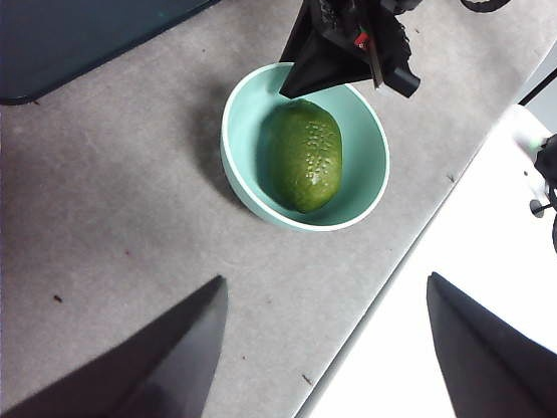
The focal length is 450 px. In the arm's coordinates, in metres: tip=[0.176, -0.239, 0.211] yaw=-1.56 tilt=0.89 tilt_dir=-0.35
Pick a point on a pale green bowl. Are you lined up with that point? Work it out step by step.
Pale green bowl: pixel (255, 96)
Spot straight below the gripper: (205, 353)
Error right in the image ≈ 0.009 m
Error up in the image ≈ 0.169 m
Image right, in the arm's axes = (cos(yaw), sin(yaw)) = (cos(-1.56), sin(-1.56)) = (0.011, -1.000)
Image up, in the arm's axes = (-sin(yaw), cos(yaw)) = (1.000, 0.011)
Move = error right × image right + error up × image up = 0.009 × (0.011, -1.000) + 0.169 × (1.000, 0.011) = (0.169, -0.007) m
Goal = tip + move = (0.176, -0.239) + (0.169, -0.007) = (0.345, -0.246) m
Distance to move = √(0.169² + (-0.007)²) = 0.169 m
Lined up (within 0.02 m)? 0.169 ≥ 0.02, so no
